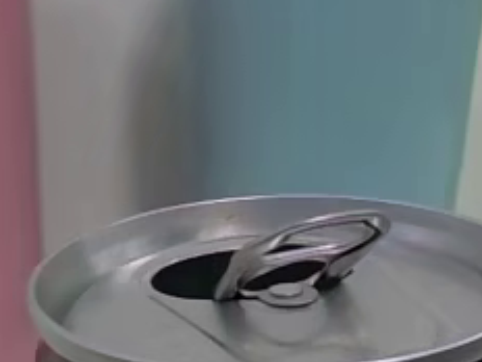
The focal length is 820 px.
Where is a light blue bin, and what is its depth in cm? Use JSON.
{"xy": [289, 57], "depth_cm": 36.1}
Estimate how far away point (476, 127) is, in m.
0.608
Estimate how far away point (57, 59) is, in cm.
45.5
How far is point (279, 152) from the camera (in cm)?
38.1
